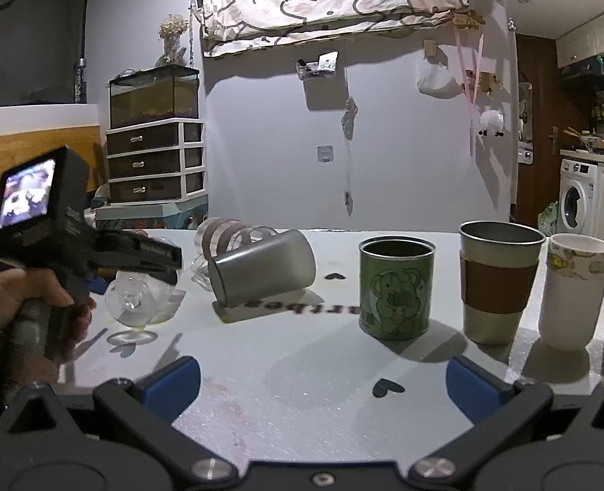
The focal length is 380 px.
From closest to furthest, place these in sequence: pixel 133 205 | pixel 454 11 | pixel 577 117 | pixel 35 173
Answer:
pixel 35 173, pixel 454 11, pixel 133 205, pixel 577 117

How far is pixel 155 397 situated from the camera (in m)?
0.095

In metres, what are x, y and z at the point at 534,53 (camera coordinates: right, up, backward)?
(2.018, 1.750, -2.615)

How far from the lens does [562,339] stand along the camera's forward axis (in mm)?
278

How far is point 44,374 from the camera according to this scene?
191 millimetres

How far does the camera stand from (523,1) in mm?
1921

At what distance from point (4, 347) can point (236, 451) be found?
16.7 centimetres

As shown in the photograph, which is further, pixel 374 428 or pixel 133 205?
pixel 133 205

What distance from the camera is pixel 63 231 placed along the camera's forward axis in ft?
0.679

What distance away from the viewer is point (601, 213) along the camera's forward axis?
1981 millimetres

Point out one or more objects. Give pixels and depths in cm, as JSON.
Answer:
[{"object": "green tin", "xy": [395, 289], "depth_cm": 32.9}, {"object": "white cup", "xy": [572, 291], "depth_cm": 26.0}, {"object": "grey tumbler", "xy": [269, 268], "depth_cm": 42.5}, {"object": "brown sleeve", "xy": [498, 284], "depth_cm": 29.1}]

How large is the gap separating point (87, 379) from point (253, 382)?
0.156 m

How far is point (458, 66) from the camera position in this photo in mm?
1095

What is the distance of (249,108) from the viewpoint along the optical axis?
1326 mm

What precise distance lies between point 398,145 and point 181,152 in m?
0.737

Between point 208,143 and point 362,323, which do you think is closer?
point 362,323

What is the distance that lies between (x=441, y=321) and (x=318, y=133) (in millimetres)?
1043

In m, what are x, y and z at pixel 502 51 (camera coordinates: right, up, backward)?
(0.663, 0.669, -1.039)
